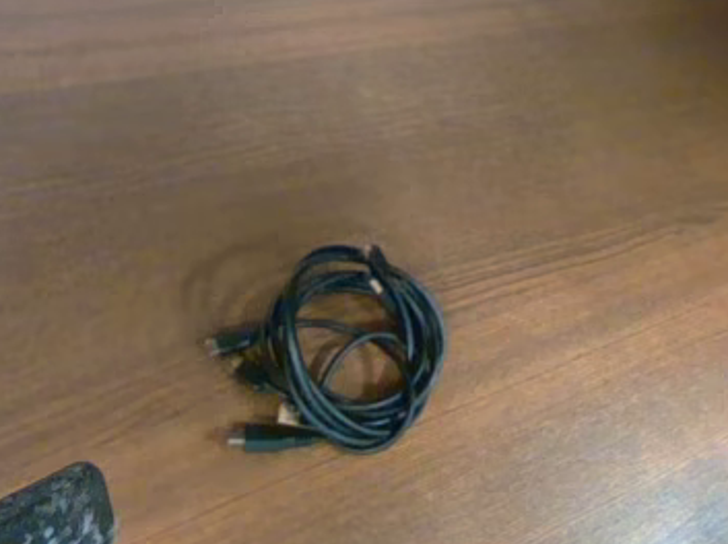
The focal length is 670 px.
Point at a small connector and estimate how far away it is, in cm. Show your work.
Location: (262, 437)
Opposite edges: (229, 437), (320, 437)
Apparent size = 320 - 229 = 91 px
Real size ≈ 5.6 cm
Distance = focal length · real size / apparent size = 670 · 5.6 / 91 = 41.2 cm
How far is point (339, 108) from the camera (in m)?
0.579
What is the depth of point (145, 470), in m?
0.393
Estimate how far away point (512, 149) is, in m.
0.623
